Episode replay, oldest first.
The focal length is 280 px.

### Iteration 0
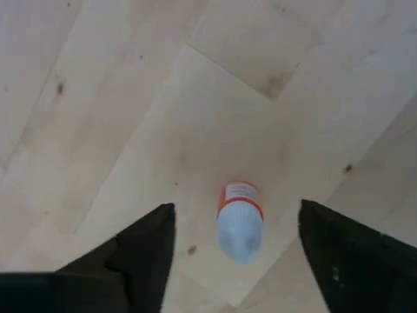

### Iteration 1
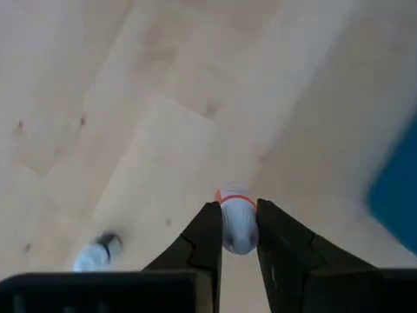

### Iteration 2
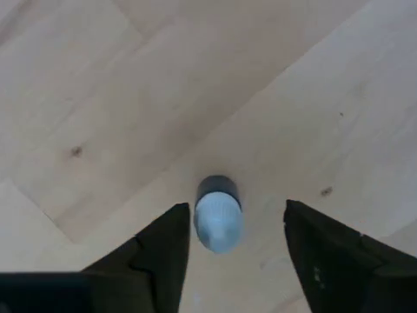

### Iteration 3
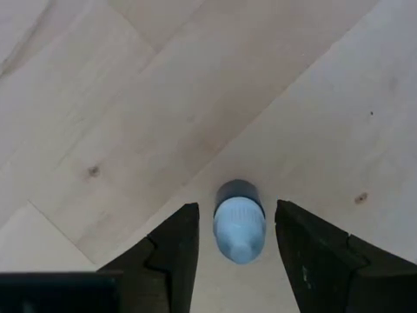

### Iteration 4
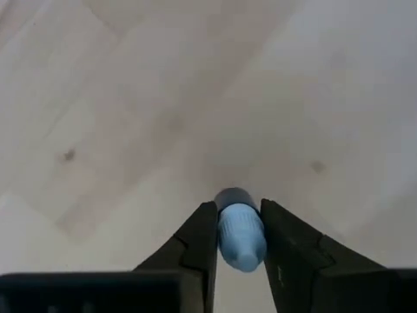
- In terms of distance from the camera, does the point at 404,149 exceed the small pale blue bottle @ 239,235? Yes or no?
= yes
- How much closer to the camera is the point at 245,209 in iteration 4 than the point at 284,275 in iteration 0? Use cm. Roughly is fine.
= 4
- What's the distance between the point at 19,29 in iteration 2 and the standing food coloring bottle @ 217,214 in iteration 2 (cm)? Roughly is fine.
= 11
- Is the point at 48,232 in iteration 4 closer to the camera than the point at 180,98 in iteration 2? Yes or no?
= no
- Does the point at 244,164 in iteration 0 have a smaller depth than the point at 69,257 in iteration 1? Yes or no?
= yes
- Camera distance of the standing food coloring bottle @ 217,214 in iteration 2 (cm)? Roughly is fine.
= 10
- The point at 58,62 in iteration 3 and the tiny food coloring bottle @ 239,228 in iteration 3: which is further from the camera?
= point at 58,62 in iteration 3
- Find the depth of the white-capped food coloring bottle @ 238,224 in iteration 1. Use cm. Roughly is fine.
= 9
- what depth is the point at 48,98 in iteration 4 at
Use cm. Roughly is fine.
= 13
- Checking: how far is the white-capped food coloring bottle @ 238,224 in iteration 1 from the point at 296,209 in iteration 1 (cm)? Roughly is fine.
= 13
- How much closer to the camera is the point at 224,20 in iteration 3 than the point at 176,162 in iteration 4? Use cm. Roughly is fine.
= 2
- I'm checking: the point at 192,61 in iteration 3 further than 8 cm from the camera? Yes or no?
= yes
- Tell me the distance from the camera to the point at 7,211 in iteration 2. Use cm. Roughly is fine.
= 14
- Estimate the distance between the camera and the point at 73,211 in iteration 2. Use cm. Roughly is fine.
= 13
